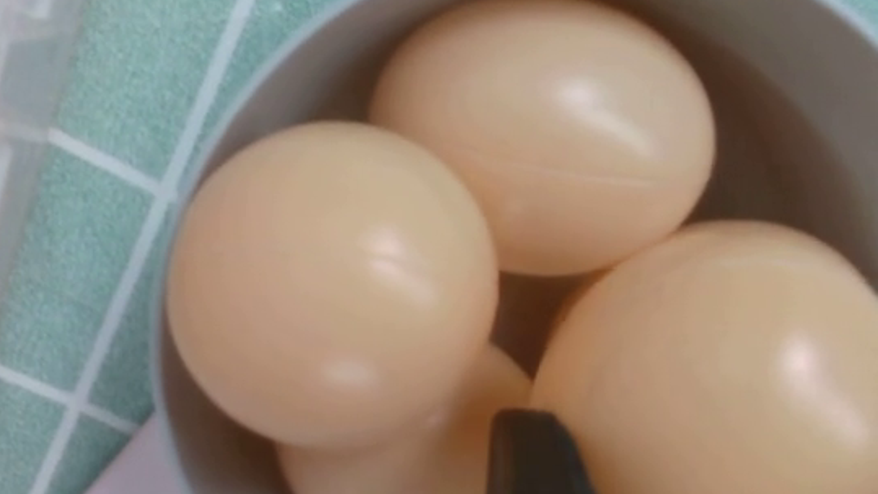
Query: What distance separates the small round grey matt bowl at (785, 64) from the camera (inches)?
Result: Its depth is about 5.9 in.
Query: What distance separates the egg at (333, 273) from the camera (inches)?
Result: Its depth is about 4.6 in.
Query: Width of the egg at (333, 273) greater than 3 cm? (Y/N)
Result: Y
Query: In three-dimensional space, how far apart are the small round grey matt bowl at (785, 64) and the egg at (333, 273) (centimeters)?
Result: 8.2 cm or so.
